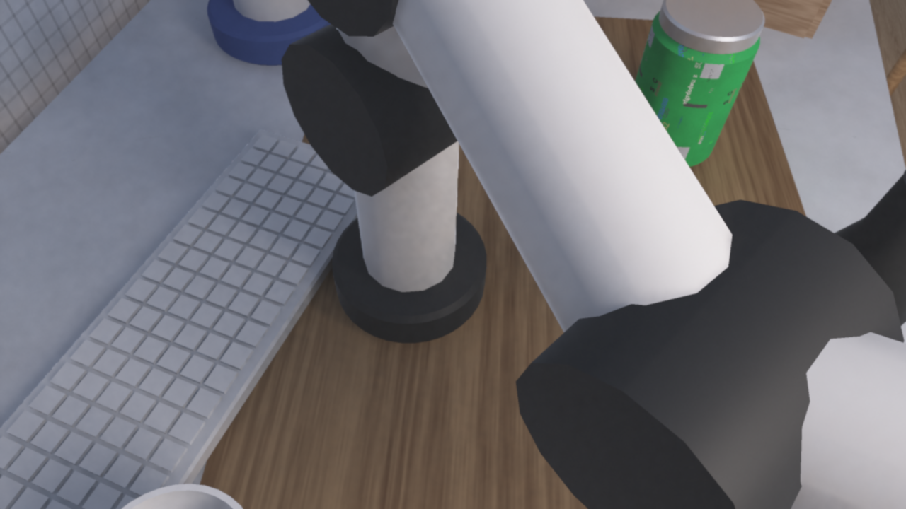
Next: the spot at pixel (568, 32) or the keyboard at (180, 338), which is closer to the camera? -> spot at pixel (568, 32)
Next: the spot at pixel (250, 492) or the spot at pixel (643, 43), which is closer to the camera? -> spot at pixel (250, 492)
Next: the spot at pixel (878, 259) or the spot at pixel (470, 228), which is closer to the camera? -> spot at pixel (878, 259)
Next: the jar at (698, 68) or the spot at pixel (768, 128), which is closer to the camera? -> jar at (698, 68)
Measure the straight-line distance from the keyboard at (180, 338) to the jar at (698, 68). (in cm) -> 43.2
Looking at this photo, what's the depth of the spot at pixel (241, 406), in cm? -> 45.0
Let me check the distance from the spot at pixel (470, 228) to the spot at pixel (568, 32). (in cm) -> 28.8
Distance, the spot at pixel (643, 43) to the spot at pixel (250, 492), in cm? -> 58.5
